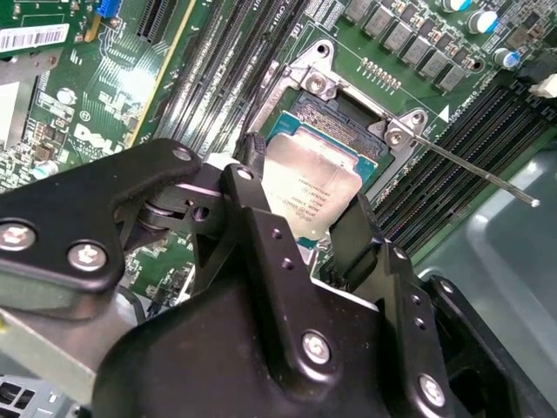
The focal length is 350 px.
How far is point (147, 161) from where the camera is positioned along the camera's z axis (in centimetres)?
9.5

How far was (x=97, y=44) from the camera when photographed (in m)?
0.15

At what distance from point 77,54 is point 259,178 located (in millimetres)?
110

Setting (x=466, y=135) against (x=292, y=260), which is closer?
(x=292, y=260)

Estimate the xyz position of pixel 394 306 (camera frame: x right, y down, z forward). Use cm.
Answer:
(3.1, 2.6, 9.1)

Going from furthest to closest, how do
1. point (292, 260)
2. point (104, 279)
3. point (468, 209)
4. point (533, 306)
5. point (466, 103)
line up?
point (468, 209) > point (466, 103) > point (533, 306) > point (292, 260) > point (104, 279)

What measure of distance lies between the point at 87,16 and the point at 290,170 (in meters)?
0.10

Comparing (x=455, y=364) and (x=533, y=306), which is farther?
(x=533, y=306)

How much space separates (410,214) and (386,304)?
4.18 inches

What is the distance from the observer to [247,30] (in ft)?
0.48

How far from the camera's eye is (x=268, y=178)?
148mm

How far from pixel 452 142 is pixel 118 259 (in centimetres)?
16.0

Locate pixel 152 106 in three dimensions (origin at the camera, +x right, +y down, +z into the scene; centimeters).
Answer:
(-5.1, -4.1, 14.0)

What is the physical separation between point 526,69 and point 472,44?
0.02 metres

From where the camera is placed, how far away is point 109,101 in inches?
6.58

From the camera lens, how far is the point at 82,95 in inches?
6.54

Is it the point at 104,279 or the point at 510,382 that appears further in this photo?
the point at 510,382

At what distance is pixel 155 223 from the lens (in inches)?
4.10

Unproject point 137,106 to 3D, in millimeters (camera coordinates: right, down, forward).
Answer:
(-69, -49, 168)

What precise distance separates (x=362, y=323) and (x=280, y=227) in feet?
0.10

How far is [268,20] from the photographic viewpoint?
14.6 cm

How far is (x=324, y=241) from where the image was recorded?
202 mm

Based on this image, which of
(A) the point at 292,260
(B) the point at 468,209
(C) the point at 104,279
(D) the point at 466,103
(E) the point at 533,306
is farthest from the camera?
(B) the point at 468,209
